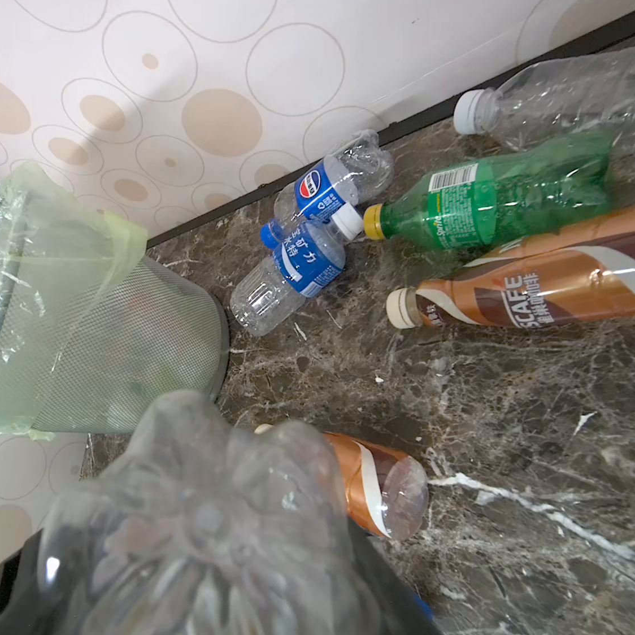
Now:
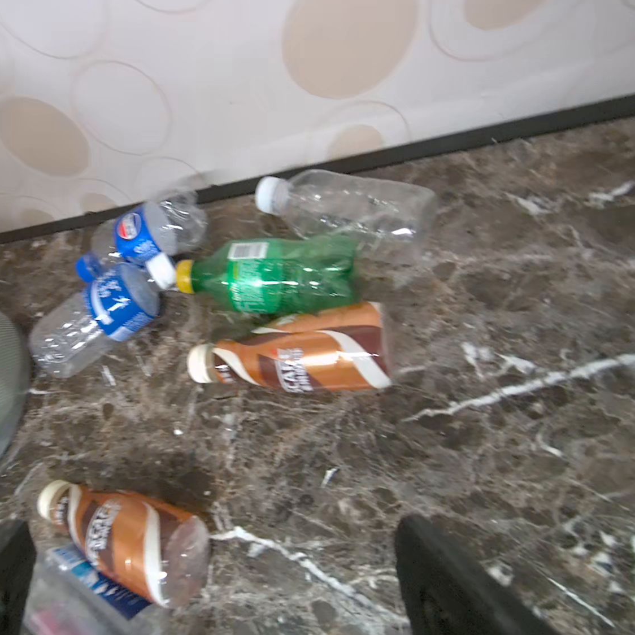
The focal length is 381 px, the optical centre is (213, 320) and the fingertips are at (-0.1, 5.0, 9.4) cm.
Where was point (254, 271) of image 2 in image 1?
[463, 198]
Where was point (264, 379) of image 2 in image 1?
[485, 315]
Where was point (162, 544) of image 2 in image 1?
[380, 479]
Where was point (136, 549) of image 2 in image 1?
[354, 482]
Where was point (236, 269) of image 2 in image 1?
[439, 201]
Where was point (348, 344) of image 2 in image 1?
[612, 259]
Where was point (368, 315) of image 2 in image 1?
out of view
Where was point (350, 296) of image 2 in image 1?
[606, 204]
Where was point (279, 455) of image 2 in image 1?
[509, 400]
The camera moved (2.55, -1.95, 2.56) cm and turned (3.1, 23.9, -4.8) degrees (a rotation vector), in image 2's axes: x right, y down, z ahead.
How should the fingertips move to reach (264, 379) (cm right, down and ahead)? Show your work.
In image 1: (485, 315)
Lens distortion: small, but non-square pixels can throw off triangulation
Depth by eye ≈ 29.8 cm
Right of the camera ≈ 4.0 cm
Down from the camera ≈ 4.3 cm
From the fingertips = (right, down, depth) - fingertips = (4.0, 4.3, 29.8) - (-0.1, 5.0, 9.4) = (4.1, -0.7, 20.4) cm
Between the fingers? no
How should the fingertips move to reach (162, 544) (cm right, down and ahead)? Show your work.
In image 1: (380, 479)
Lens distortion: small
Without the rotation = (380, 479) rotated by (-3.1, -23.9, 4.8) degrees = (200, 496)
Parallax in y = 496 - 544 = -48 px
Pixels from centre = 496 - 320 = 176 px
Depth = (focal length * move down - pixels from centre * move ahead) / parallax = (381 * (-1.95) - 176 * 2.56) / (-48) = (-742.95 - 450.56) / (-48) = -1193.51 / (-48) = 24.9 cm
Right of the camera ≈ -3.3 cm
Down from the camera ≈ 13.8 cm
From the fingertips = (right, down, depth) - fingertips = (-3.3, 13.8, 24.9) - (-0.1, 5.0, 9.4) = (-3.2, 8.8, 15.5) cm
Between the fingers? no
